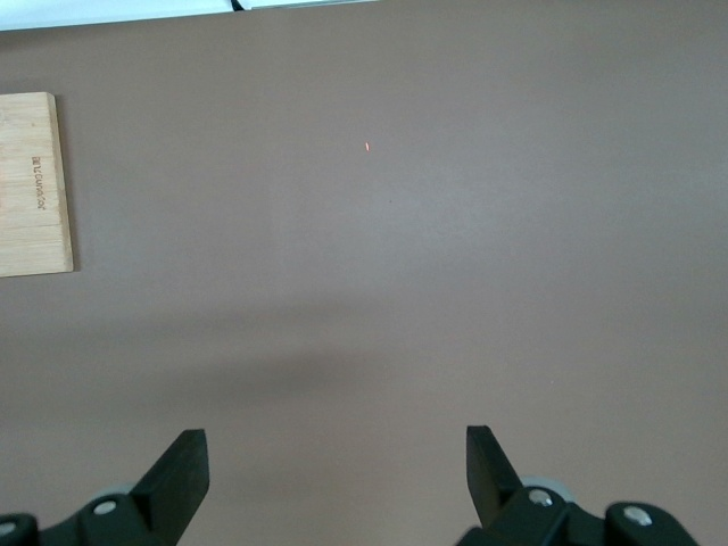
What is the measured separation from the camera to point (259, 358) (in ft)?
1.985

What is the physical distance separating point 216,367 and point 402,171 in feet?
1.213

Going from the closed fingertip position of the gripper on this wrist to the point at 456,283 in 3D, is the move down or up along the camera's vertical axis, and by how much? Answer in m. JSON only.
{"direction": "up", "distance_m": 0.047}

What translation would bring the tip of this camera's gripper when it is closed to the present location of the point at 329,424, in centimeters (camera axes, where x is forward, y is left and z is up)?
(44.7, 4.1, -14.9)

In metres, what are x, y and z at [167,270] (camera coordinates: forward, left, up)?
(0.598, 0.272, 0.006)

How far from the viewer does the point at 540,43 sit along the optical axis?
23.00 inches

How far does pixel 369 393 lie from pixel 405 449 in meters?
0.096

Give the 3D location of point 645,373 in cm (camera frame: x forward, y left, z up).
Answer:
(60.9, -38.9, -13.8)

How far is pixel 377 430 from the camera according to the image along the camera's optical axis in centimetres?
61.1

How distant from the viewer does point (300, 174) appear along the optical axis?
1.944 ft

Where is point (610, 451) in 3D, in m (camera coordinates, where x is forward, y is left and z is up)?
(0.614, -0.343, -0.248)

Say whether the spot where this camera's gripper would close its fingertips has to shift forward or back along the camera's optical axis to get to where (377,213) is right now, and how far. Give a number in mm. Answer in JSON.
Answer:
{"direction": "forward", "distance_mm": 432}

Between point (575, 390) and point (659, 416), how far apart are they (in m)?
0.126

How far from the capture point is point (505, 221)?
1.958 feet

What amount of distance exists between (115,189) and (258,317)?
26.1 cm

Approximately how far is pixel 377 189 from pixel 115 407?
0.472 meters

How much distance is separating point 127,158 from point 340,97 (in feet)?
0.981

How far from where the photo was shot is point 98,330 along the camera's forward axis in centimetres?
60.2

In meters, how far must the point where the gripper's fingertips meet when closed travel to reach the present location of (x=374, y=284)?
0.440

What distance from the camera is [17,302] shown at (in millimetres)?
599

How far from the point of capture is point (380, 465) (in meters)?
0.614

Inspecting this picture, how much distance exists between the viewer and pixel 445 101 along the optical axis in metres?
0.588
